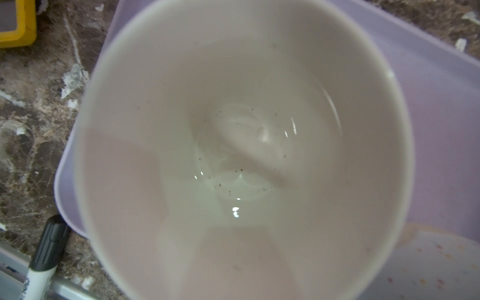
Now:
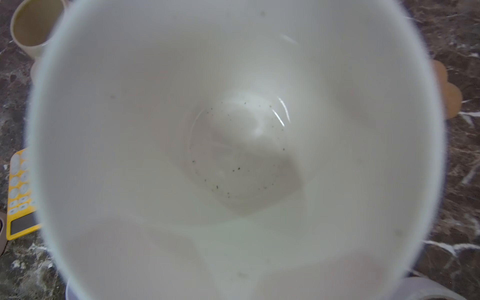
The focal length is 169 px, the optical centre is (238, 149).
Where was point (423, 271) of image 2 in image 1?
out of view
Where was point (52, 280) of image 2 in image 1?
[25, 158]
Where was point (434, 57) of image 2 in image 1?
out of view
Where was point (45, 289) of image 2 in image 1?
[12, 170]
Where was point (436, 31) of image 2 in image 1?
out of view
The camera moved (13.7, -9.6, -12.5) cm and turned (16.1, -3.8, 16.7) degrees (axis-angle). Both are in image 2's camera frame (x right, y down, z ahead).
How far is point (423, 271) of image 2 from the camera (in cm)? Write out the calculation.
Match in image 1: out of view, so can't triangulate
Depth ≈ 20.7 cm
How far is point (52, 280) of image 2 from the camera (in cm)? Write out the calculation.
Match in image 1: (25, 158)
Lens distortion: small, but non-square pixels can throw off triangulation
Depth ≈ 26.2 cm
